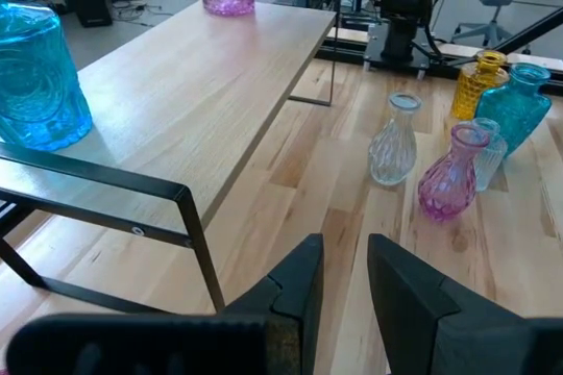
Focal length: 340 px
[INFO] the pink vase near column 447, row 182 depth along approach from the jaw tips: 25 cm
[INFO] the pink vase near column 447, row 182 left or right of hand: right
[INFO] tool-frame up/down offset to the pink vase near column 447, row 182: down: 6 cm
